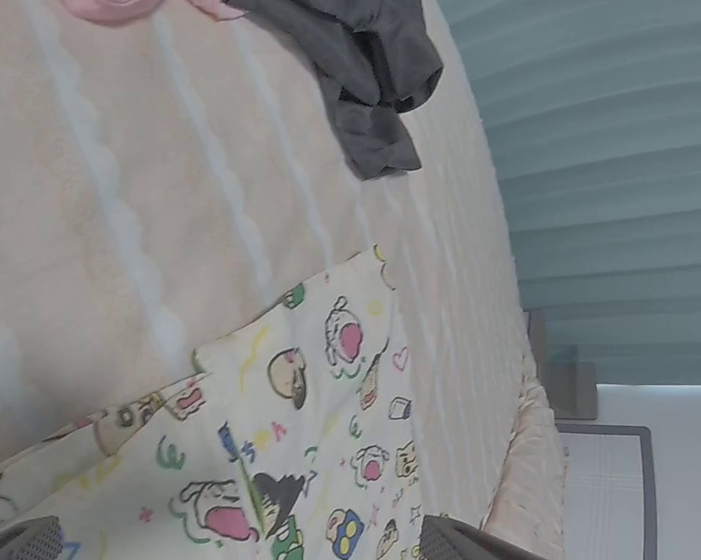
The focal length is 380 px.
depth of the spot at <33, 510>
0.088 meters
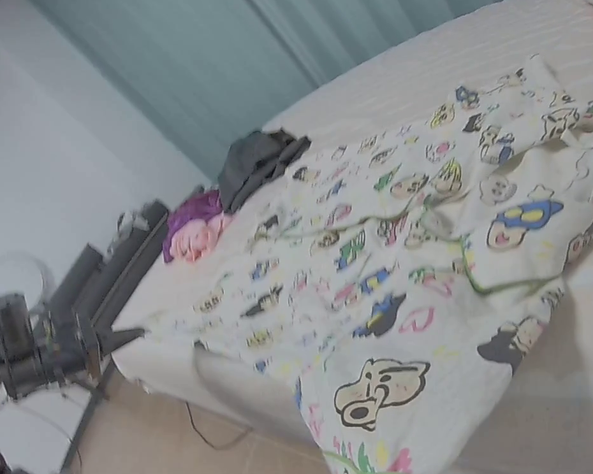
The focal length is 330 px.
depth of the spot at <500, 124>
0.321 meters
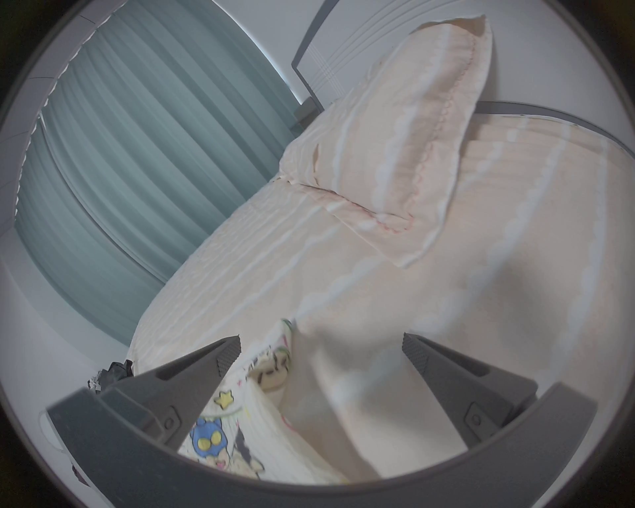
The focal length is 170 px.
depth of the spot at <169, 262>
1.131 meters
